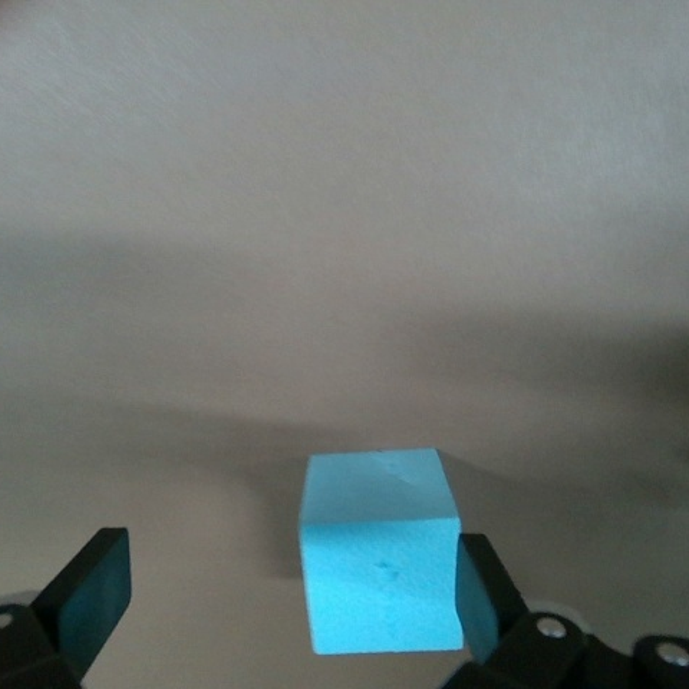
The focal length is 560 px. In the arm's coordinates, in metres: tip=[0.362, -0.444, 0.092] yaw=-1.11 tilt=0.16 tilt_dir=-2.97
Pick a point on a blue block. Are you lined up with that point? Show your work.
Blue block: pixel (379, 524)
Going straight down, the gripper lands at: (316, 434)
Gap right in the image: about 0.027 m
Gap up in the image: about -0.010 m
Image right, in the arm's axes = (cos(yaw), sin(yaw)) = (cos(-1.11), sin(-1.11)) = (0.445, -0.896)
Image up, in the arm's axes = (-sin(yaw), cos(yaw)) = (0.896, 0.445)
Move = gap right * image right + gap up * image up = 0.027 * (0.445, -0.896) + (-0.010) * (0.896, 0.445) = (0.003, -0.029) m
Goal = tip + move = (0.362, -0.444) + (0.003, -0.029) = (0.365, -0.473) m
Length of the move = sqrt(0.003^2 + (-0.029)^2) = 0.029 m
Lined up (within 0.02 m)? 0.029 >= 0.02, so no
